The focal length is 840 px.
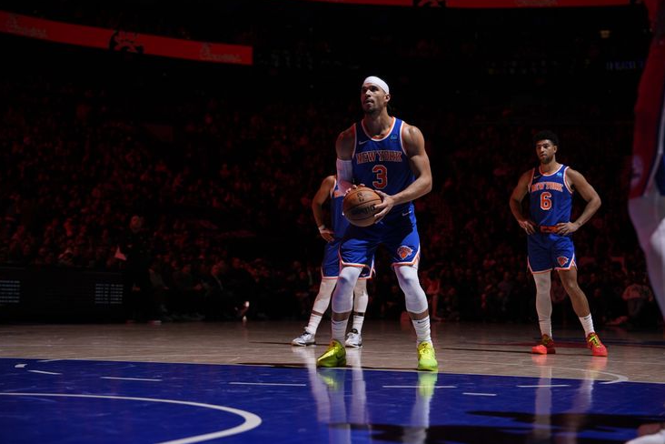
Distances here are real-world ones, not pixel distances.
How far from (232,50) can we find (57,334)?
19.1m

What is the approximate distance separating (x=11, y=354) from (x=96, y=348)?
3.96 ft

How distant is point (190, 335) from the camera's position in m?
12.0

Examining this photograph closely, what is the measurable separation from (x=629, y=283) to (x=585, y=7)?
14.2 m

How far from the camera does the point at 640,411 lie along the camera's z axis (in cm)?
438

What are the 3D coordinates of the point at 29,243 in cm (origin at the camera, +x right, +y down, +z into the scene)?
(-553, 39, 1543)

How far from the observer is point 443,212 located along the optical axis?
24835mm

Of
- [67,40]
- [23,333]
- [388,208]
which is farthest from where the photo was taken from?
[67,40]

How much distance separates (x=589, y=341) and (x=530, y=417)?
16.5ft

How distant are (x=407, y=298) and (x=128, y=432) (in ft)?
11.7

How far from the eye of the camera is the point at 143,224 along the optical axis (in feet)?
69.2

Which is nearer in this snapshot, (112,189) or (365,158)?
(365,158)

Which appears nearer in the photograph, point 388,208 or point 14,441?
point 14,441

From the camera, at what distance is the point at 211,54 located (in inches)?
1134

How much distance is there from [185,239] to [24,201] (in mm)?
3905

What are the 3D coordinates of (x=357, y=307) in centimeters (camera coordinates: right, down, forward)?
(30, 101, 1004)

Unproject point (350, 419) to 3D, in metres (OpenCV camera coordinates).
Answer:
(0.08, 0.94, 3.99)

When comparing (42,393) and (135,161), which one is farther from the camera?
(135,161)

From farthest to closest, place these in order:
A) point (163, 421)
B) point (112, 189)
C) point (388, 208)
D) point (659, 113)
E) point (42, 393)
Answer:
point (112, 189)
point (388, 208)
point (42, 393)
point (163, 421)
point (659, 113)

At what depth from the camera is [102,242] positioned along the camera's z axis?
17.8 m

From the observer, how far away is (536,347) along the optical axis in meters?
8.93

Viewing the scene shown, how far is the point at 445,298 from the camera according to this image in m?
20.6

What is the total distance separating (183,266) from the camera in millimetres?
17885
